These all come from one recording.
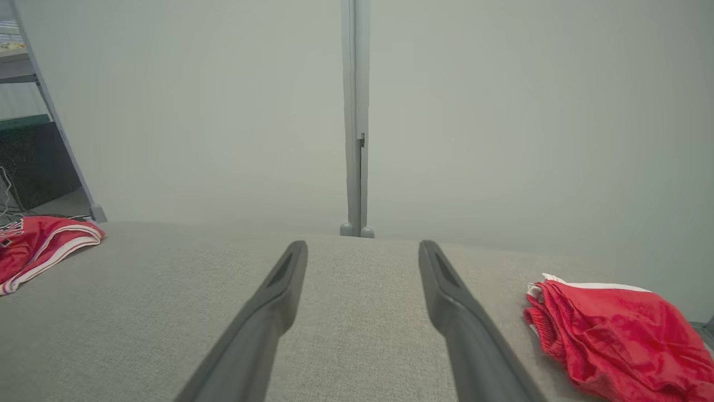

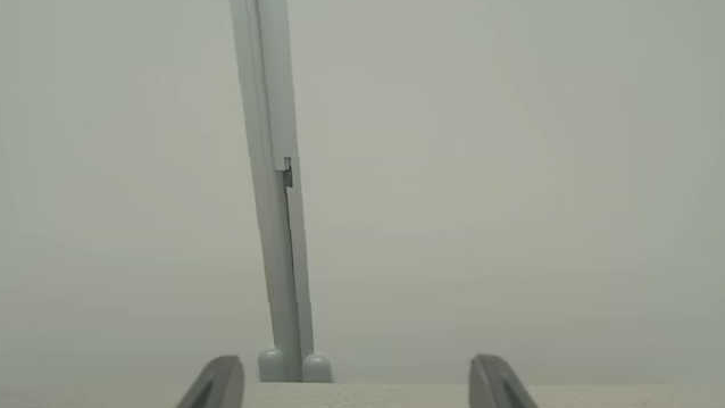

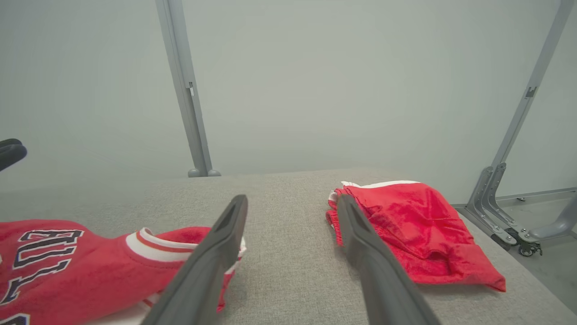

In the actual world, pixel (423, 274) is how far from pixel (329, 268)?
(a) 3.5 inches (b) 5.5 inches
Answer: a
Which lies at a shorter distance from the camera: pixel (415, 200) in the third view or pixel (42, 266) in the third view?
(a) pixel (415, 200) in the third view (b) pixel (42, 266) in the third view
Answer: b
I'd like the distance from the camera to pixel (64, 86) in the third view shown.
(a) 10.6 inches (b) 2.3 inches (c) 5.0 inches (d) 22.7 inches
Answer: d
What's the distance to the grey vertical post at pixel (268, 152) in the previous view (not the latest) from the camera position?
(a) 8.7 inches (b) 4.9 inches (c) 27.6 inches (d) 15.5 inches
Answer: c
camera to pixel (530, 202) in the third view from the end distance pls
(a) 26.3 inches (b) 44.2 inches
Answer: a
